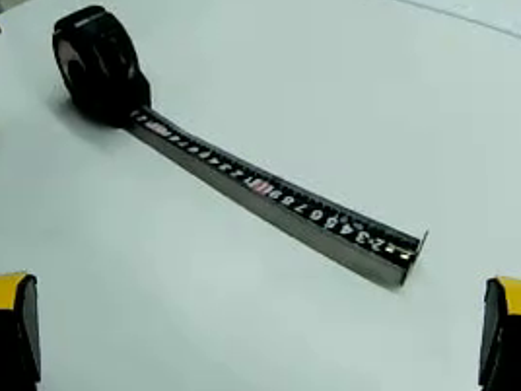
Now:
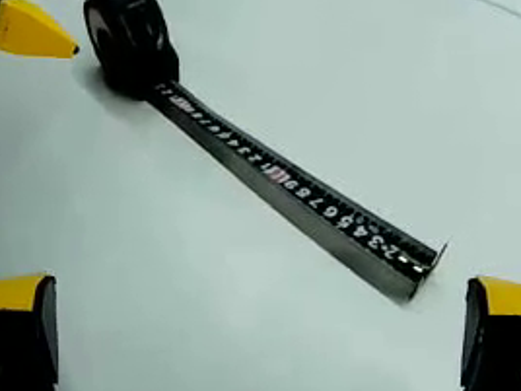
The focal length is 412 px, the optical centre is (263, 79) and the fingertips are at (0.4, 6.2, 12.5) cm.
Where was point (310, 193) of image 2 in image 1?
[294, 200]
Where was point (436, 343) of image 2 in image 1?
[429, 325]
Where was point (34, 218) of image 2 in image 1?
[17, 241]
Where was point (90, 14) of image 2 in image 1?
[60, 46]
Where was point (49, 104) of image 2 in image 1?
[23, 135]
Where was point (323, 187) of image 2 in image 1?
[306, 194]
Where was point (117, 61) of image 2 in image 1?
[89, 91]
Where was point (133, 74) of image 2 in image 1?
[105, 103]
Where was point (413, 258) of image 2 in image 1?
[399, 247]
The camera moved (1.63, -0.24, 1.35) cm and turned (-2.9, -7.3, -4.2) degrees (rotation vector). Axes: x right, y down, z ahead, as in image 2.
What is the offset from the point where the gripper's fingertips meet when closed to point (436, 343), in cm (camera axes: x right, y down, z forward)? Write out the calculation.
Same point in image 1: (429, 325)
Lens distortion: too large to triangulate
Depth by eye ≈ 15.1 cm
Right of the camera ≈ 8.1 cm
Down from the camera ≈ 12.3 cm
Offset = (right, down, depth) − fingertips = (8.1, 12.3, 15.1) − (0.4, 6.2, 12.5) = (7.7, 6.1, 2.6) cm
If I closed now, would that point be between the fingertips? no
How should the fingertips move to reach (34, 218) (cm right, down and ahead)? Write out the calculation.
Same point in image 1: (17, 241)
Lens distortion: too large to triangulate
Depth by eye ≈ 21.6 cm
Right of the camera ≈ -14.2 cm
Down from the camera ≈ 8.6 cm
Offset = (right, down, depth) − fingertips = (-14.2, 8.6, 21.6) − (0.4, 6.2, 12.5) = (-14.6, 2.4, 9.1) cm
If I closed now, would that point be between the fingertips? no
